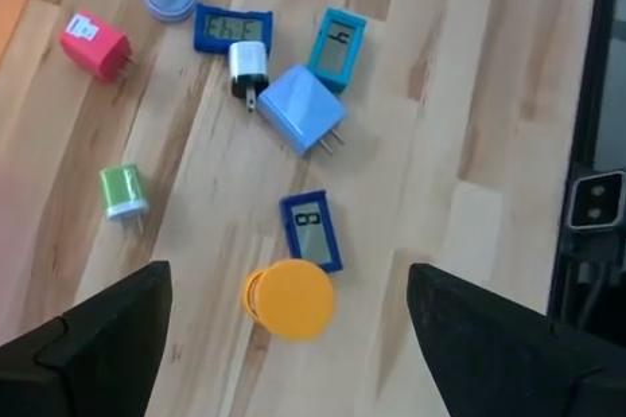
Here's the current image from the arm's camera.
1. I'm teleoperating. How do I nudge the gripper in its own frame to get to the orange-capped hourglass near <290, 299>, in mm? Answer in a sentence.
In the end effector's own frame, reaching the orange-capped hourglass near <290, 299> takes a move of 11 millimetres to the right, 68 millimetres down and 110 millimetres forward.
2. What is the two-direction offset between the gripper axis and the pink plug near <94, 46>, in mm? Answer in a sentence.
The in-plane displacement from the gripper axis to the pink plug near <94, 46> amounts to 124 millimetres to the left and 62 millimetres up.
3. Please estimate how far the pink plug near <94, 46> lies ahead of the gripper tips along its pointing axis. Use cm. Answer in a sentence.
Counting only the direction the gripper points, the pink plug near <94, 46> is ahead of the jaw tips by 24.3 centimetres.
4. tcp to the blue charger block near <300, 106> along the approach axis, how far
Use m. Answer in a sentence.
Ignoring sideways offset, the blue charger block near <300, 106> is ahead of the fingertips along the tool axis by 0.242 metres.
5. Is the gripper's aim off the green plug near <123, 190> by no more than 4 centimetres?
No.
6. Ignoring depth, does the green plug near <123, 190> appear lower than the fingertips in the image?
No.
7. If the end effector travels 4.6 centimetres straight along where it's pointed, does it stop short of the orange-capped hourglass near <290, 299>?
Yes.
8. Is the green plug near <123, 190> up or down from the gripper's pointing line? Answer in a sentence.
For pointing at the green plug near <123, 190>, the required vertical shift in gripper coordinates is down.
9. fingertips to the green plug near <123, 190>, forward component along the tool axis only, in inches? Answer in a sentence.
Moving straight along its axis, the tool tip reaches the level of the green plug near <123, 190> after 7.8 inches.
